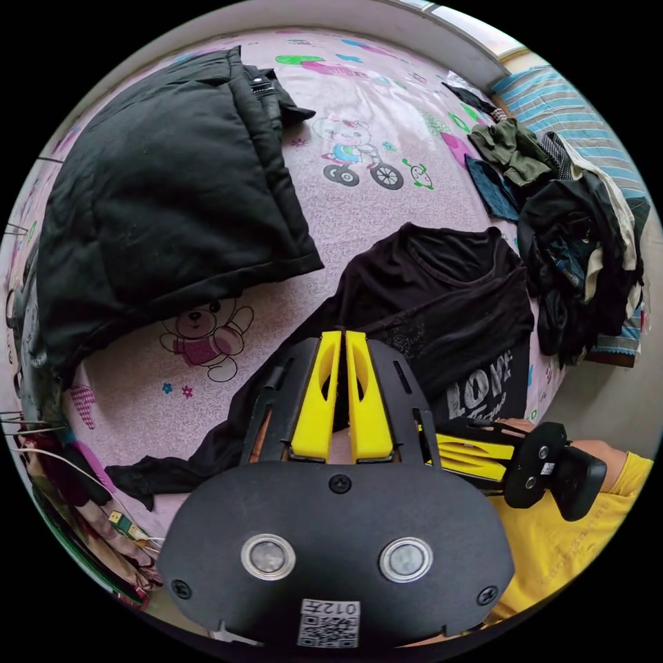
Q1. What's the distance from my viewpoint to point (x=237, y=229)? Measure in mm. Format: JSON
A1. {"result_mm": 139}

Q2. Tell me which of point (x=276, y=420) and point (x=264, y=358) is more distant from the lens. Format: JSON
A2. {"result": "point (x=264, y=358)"}

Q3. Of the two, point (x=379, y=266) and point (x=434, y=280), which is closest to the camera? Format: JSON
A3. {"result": "point (x=379, y=266)"}

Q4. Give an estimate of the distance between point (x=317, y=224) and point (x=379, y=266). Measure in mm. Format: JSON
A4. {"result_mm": 101}

